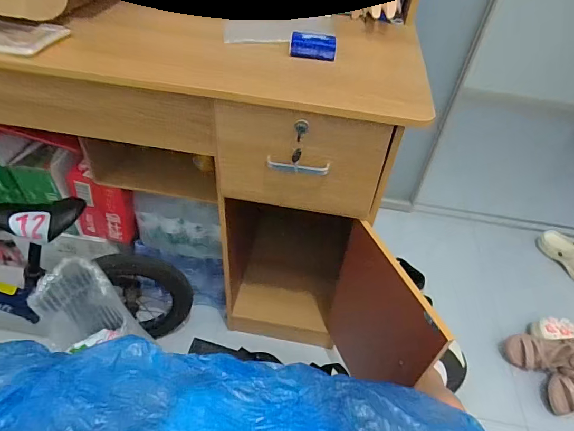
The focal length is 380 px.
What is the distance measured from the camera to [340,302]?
86.0 cm

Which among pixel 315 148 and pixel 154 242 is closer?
pixel 315 148

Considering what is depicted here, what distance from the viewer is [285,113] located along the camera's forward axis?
544mm

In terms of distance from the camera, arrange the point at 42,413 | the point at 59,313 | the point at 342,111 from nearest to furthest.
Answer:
1. the point at 42,413
2. the point at 342,111
3. the point at 59,313

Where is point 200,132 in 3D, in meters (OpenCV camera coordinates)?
(-0.140, -0.136, 0.617)

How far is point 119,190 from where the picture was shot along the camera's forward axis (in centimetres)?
80.8

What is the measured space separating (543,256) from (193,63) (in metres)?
1.270

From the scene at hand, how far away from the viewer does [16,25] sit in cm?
59.3

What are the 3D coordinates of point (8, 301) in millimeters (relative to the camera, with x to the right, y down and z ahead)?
(-606, 187, 830)

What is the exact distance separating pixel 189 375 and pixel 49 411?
0.473 feet

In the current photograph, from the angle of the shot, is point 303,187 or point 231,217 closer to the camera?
point 303,187

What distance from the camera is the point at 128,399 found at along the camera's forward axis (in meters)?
0.412

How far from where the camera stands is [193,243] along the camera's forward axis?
91.0 centimetres

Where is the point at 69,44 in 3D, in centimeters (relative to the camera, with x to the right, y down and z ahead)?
(-34.2, -27.0, 60.0)

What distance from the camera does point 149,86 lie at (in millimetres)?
545

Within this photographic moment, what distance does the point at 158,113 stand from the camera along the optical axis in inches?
23.71

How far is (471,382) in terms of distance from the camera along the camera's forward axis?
1249 millimetres

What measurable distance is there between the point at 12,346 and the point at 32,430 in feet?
0.482

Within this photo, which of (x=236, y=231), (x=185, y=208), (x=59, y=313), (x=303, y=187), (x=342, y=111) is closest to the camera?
(x=342, y=111)

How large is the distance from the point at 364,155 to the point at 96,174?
53.8 centimetres

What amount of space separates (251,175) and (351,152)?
0.169 m

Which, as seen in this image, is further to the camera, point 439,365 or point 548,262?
point 548,262

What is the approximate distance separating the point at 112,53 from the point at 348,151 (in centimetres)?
39.8
